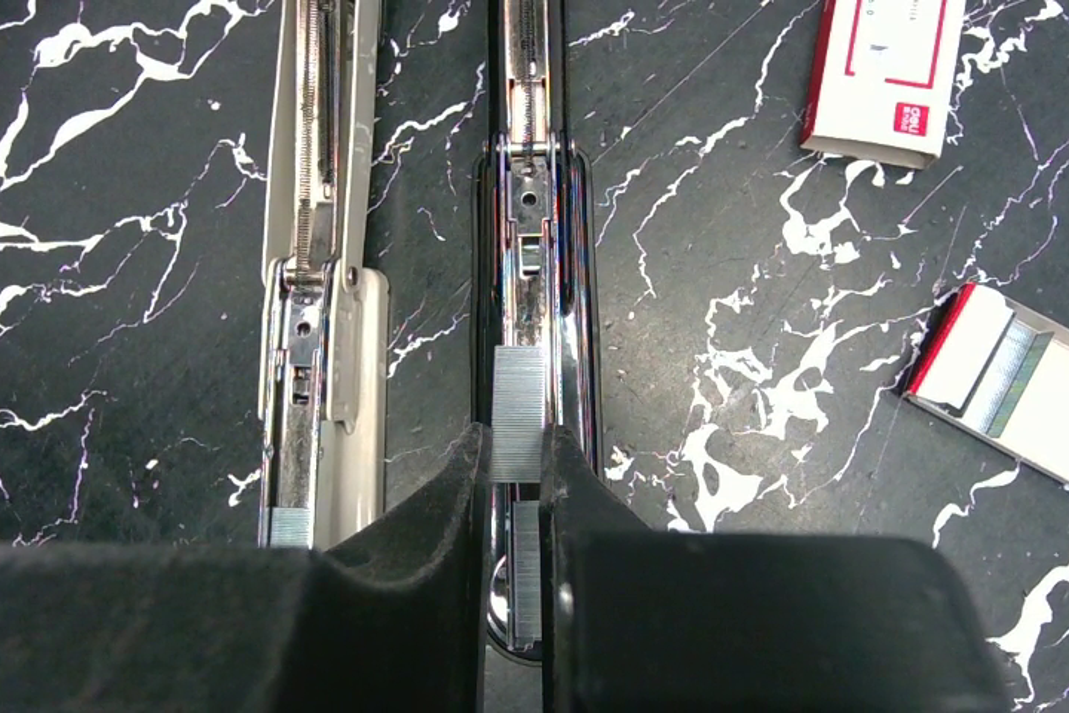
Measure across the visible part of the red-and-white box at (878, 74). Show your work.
True span ≈ 4.1 cm
Edge pixels: (813, 64), (951, 86)
Apparent span = sqrt((951 - 813)^2 + (86 - 64)^2) = 140 px
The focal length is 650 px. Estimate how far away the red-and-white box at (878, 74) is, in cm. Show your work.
Depth = focal length * true span / apparent span = 650 * 4.1 / 140 = 19.0 cm
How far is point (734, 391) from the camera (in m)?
0.20
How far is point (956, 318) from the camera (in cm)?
18.8
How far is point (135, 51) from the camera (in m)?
0.21
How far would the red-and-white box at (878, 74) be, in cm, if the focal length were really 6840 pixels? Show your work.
Depth = focal length * true span / apparent span = 6840 * 4.1 / 140 = 200.3 cm
